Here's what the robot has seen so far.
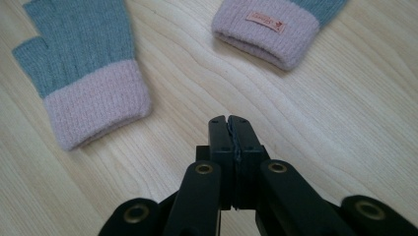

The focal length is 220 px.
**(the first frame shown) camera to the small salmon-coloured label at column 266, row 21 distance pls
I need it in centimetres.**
17.4

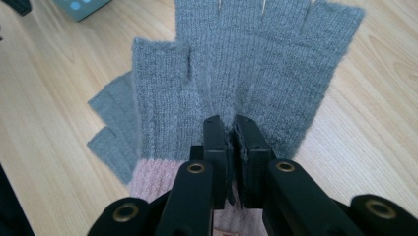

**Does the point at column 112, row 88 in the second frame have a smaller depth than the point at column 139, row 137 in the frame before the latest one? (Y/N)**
N

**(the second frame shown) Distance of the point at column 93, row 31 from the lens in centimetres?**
25.9

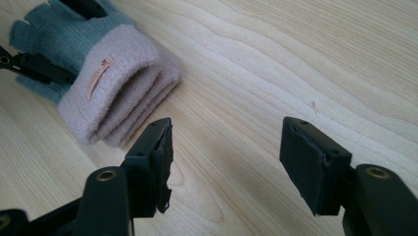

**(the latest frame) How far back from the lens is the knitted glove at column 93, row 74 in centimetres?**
14.2

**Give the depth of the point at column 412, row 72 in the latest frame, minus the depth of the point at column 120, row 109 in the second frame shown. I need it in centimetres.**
-8.2

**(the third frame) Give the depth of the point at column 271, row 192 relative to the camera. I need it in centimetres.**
14.3

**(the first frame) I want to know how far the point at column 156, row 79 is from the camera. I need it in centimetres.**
19.0

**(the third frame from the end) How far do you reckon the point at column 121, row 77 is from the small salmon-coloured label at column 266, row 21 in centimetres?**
12.8

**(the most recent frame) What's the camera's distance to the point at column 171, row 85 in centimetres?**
16.6

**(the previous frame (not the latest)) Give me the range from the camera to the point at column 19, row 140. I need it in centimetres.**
23.8

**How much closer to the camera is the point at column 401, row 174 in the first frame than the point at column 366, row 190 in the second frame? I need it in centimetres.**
4.3

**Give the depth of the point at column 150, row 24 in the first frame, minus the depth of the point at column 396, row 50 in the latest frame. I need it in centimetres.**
4.6

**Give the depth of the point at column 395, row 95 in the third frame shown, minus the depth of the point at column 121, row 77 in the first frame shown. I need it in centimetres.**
-3.2

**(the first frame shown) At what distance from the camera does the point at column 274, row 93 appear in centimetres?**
18.2

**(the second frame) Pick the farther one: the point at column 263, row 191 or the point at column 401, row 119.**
point at column 401, row 119

